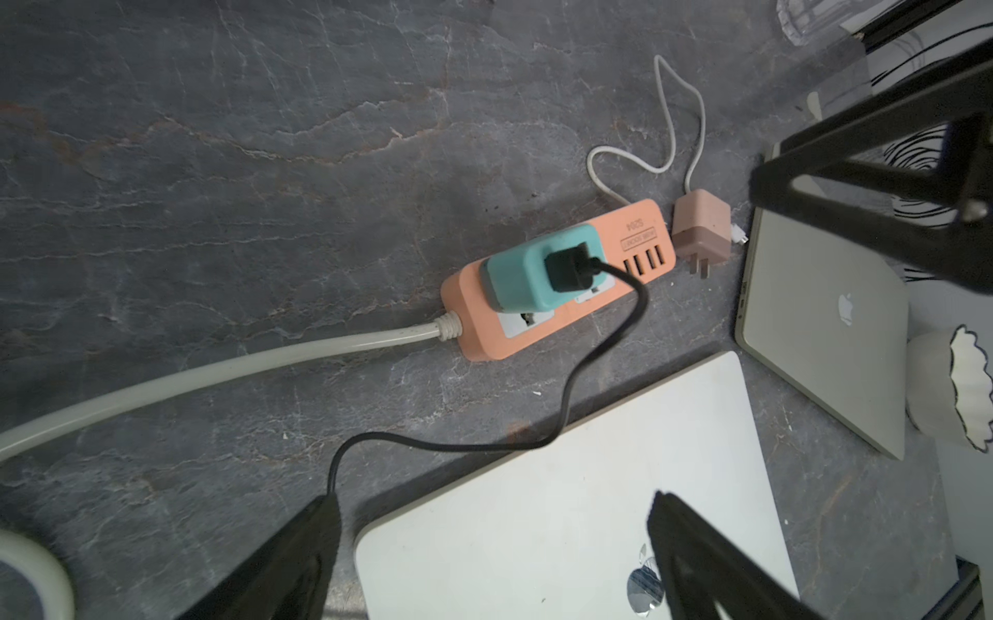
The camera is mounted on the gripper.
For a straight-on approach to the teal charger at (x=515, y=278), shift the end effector 0.4 inches to the right and 1.3 inches up.
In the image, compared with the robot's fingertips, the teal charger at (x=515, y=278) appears higher.
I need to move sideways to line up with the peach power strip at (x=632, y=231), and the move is 3.5 inches to the right.
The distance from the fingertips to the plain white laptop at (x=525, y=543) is 4.8 inches.
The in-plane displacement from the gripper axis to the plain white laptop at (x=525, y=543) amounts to 0.7 inches to the right and 4.2 inches down.
